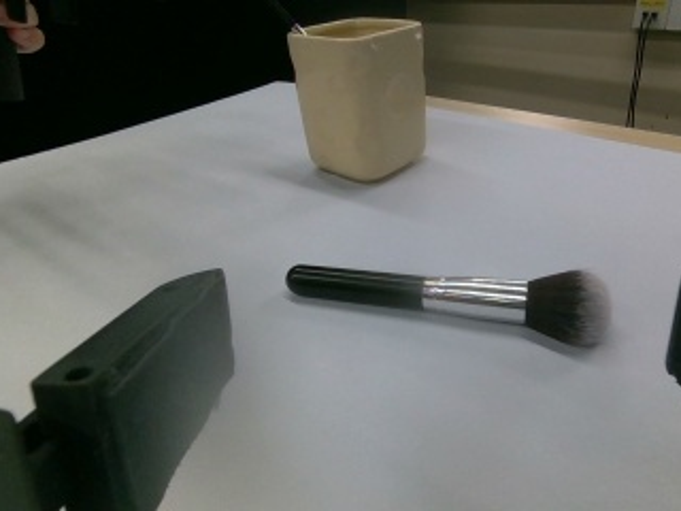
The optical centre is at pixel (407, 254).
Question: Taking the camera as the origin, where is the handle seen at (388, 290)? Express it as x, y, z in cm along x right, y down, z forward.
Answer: -1.0, 1.8, 23.8

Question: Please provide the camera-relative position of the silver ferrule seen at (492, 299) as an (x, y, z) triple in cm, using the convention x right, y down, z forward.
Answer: 4.1, 2.1, 22.3

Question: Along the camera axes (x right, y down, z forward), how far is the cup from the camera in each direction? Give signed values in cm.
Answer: -3.5, -13.2, 31.1

